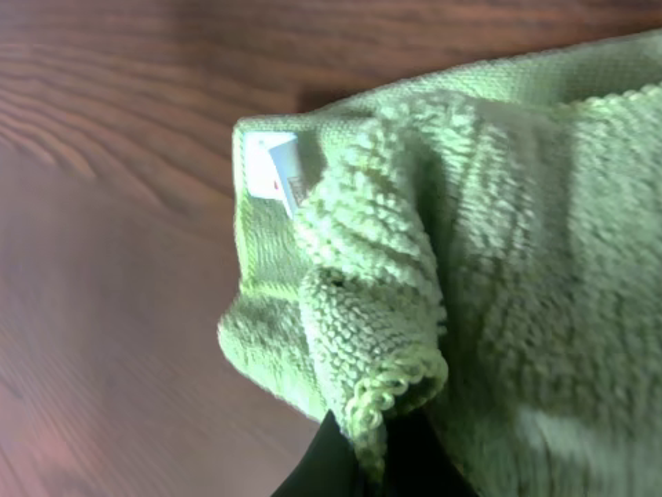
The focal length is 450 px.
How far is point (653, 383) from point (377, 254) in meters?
0.062

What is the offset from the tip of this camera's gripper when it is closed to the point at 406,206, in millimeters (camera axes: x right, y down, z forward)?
(9, -44, 5)

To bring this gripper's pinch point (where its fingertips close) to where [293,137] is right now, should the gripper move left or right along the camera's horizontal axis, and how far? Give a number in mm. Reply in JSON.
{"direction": "left", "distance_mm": 21}

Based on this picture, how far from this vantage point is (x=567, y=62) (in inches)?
4.23

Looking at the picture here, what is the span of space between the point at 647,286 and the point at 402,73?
94 mm

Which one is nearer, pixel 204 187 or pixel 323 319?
pixel 323 319

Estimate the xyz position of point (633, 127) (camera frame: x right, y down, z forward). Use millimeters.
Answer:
(68, -27, 95)

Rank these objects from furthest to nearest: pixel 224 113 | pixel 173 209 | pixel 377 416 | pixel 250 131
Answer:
pixel 173 209 > pixel 224 113 > pixel 250 131 > pixel 377 416

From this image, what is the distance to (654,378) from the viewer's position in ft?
0.279

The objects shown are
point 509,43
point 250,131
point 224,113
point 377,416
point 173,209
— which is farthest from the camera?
point 173,209

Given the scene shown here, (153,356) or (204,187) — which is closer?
(204,187)

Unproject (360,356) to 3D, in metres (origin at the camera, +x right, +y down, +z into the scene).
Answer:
(0.005, 0.019, 0.079)

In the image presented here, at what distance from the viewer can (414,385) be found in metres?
0.075

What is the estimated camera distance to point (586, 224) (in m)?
0.096

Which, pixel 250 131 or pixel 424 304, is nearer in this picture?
pixel 424 304

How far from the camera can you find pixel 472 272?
9.9 cm

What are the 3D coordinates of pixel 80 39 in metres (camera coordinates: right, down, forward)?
(-0.154, -0.129, 0.289)

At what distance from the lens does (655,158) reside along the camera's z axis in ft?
0.299

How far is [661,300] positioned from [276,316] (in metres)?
0.112

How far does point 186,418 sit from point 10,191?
26.6cm

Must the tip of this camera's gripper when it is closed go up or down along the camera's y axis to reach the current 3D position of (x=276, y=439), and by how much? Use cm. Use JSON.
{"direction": "down", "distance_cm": 4.2}

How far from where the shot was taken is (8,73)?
36.9 cm

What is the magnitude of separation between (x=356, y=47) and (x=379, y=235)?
87 mm

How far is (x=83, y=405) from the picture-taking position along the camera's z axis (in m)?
0.291

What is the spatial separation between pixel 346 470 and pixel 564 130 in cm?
9.1

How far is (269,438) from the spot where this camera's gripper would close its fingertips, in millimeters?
103

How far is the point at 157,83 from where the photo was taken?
23.2cm
